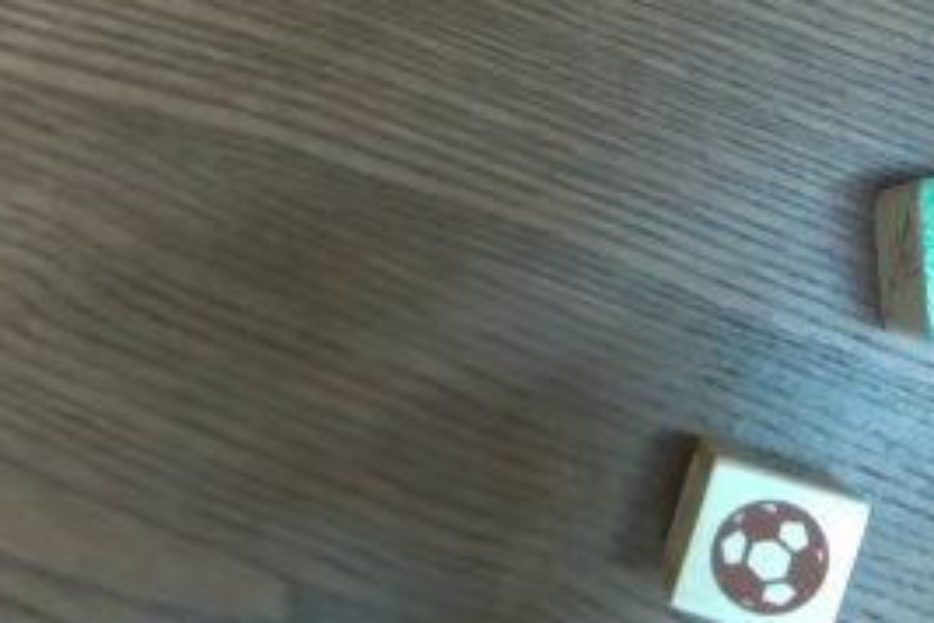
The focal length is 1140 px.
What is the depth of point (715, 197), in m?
0.241
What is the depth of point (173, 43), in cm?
24.2
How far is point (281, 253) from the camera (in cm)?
24.3
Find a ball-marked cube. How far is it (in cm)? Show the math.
Location: (764, 544)
Edges: (677, 520), (851, 572)
Size in pixels = √((851 - 677)² + (572 - 520)²) = 182 px
Physical size ≈ 3.3 cm
Depth = focal length · physical size / size in pixels = 1140 · 3.3 / 182 = 20.7 cm
